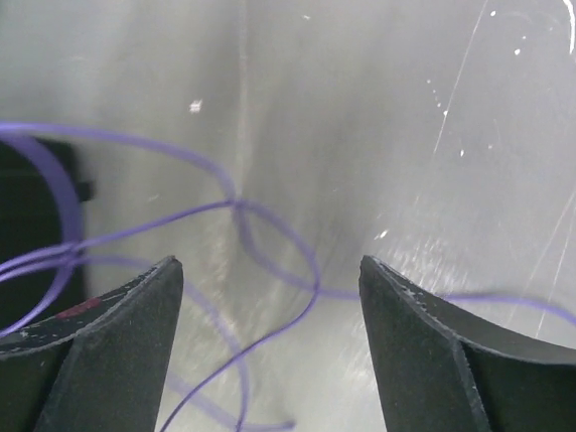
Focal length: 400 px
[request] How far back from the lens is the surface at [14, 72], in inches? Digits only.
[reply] 8.0
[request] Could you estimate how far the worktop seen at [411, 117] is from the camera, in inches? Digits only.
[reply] 7.5
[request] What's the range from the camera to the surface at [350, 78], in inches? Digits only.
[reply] 7.5
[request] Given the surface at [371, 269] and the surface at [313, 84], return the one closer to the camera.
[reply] surface at [371, 269]
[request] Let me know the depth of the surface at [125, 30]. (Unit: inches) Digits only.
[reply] 7.8
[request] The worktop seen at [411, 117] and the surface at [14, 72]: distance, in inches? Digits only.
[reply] 8.2
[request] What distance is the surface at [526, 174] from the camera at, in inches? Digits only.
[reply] 7.4
